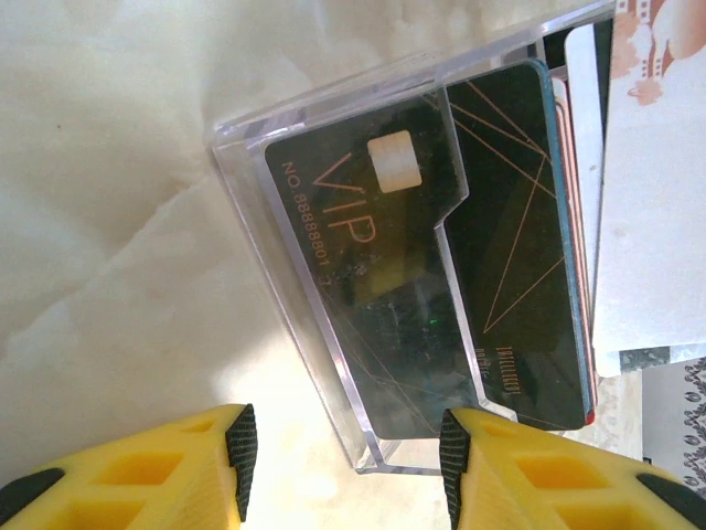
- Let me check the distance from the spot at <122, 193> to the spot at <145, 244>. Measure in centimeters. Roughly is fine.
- The distance is about 1 centimeter.
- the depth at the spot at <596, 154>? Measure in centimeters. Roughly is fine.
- The camera is 9 centimeters from the spot at <596, 154>.
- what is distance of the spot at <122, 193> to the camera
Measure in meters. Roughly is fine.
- Maybe 0.08 meters.
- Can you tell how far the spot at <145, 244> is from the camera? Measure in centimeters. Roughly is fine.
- Estimated at 8 centimeters.
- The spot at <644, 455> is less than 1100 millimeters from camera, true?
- yes
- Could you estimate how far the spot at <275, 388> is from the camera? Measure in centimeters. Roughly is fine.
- About 11 centimeters.
